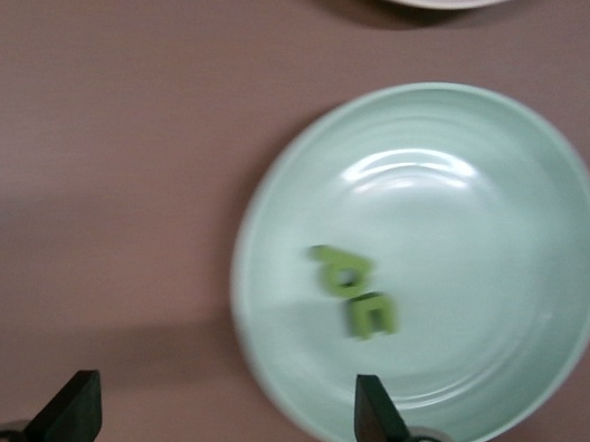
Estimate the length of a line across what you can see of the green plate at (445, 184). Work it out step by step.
Physical span ≈ 18.6 cm
Edges: (415, 84), (422, 425)
Apparent span = √((422 − 415)² + (425 − 84)²) = 341 px
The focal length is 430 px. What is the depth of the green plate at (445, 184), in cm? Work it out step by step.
Distance from the camera = focal length × physical span ÷ apparent span = 430 × 18.6 ÷ 341 = 23.5 cm
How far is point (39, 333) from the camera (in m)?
0.230
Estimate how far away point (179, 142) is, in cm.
22.5
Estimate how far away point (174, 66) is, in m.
0.220
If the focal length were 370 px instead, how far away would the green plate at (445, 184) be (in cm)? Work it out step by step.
Distance from the camera = focal length × physical span ÷ apparent span = 370 × 18.6 ÷ 341 = 20.2 cm
